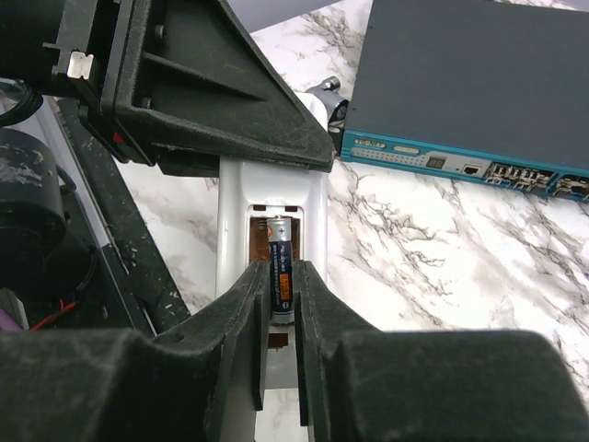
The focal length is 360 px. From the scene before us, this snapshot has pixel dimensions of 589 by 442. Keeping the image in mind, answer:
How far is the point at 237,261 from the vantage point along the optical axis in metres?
0.149

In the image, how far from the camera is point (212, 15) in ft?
0.473

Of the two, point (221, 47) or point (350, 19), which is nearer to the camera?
point (221, 47)

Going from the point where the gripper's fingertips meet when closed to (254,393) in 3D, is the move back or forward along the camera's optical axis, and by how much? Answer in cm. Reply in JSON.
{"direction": "back", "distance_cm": 4.0}

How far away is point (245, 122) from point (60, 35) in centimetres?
6.7

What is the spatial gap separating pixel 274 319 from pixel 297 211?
1.78 inches

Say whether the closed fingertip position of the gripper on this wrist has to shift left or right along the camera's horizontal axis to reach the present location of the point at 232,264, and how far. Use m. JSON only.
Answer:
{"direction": "left", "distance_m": 0.021}

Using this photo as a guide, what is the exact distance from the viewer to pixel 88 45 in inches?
4.70

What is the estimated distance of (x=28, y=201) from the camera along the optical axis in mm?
213

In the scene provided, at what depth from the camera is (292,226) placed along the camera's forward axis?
153 millimetres

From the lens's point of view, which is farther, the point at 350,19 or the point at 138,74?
the point at 350,19

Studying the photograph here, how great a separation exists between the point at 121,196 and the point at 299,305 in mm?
329

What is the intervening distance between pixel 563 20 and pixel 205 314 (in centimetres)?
59.1

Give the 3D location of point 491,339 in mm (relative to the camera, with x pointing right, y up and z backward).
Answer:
(18, -11, -33)

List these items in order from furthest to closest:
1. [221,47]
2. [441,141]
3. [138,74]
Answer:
[441,141], [221,47], [138,74]

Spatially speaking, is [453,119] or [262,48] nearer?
[453,119]

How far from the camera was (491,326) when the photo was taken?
30.0 centimetres

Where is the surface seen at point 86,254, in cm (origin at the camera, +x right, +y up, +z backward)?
(-18.2, -2.8, -31.1)

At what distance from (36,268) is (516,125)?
1.437 ft

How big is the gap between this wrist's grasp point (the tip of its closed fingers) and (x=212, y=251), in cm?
20.3

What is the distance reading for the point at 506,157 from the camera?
0.341 m

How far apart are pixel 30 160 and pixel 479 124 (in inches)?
15.18

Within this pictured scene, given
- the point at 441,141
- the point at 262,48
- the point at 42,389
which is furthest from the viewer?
the point at 262,48

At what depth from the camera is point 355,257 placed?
33.3 centimetres

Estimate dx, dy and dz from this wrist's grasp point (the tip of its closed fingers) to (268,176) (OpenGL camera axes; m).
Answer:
(-0.006, 0.039, -0.004)

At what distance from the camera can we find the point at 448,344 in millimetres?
33

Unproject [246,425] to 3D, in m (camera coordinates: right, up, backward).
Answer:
(-0.013, -0.052, -0.092)
